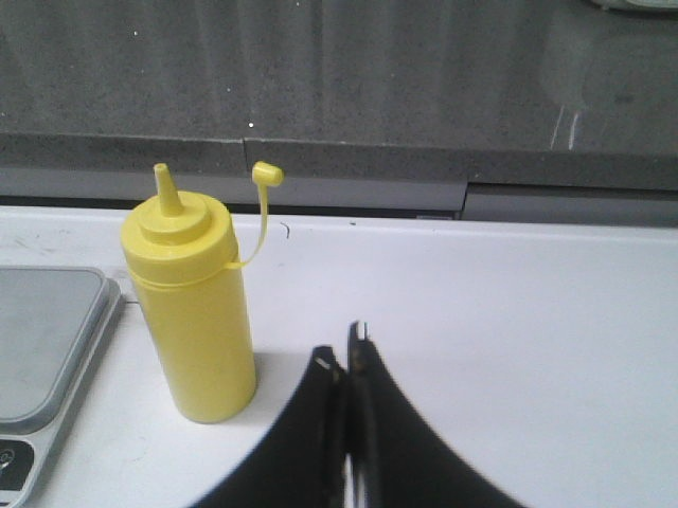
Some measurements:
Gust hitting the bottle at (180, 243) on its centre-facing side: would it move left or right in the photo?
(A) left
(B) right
A
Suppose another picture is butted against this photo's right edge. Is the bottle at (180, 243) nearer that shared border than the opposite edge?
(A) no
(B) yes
A
